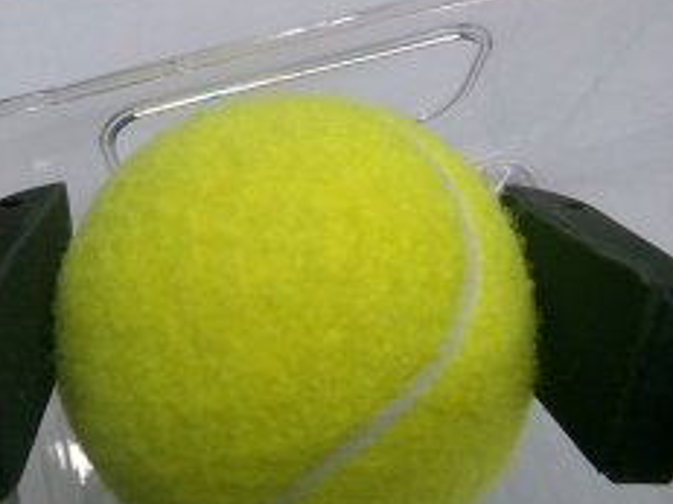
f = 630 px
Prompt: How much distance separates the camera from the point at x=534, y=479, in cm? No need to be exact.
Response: 17 cm.

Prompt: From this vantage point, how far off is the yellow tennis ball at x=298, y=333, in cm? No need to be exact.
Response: 8 cm.

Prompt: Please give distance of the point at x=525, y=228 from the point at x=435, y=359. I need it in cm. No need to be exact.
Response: 3 cm.

